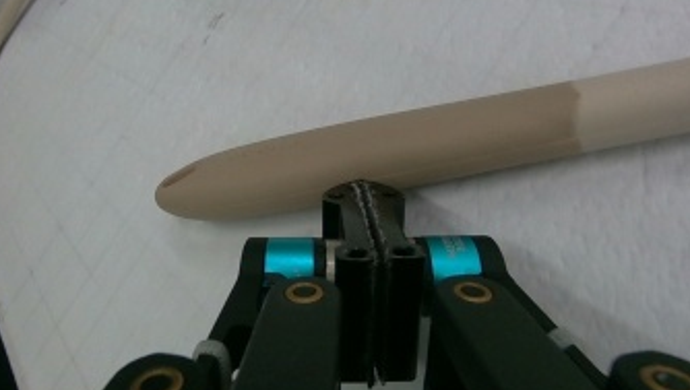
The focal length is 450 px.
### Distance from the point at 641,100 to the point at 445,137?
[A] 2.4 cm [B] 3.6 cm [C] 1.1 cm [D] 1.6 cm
[B]

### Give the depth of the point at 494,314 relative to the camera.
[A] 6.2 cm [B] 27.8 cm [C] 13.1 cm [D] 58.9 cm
[A]

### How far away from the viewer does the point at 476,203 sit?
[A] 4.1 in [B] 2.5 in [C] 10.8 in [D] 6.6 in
[A]

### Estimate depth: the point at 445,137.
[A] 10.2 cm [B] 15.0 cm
[A]

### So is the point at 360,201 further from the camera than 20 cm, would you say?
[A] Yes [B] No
[B]

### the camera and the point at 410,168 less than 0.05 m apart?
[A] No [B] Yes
[A]

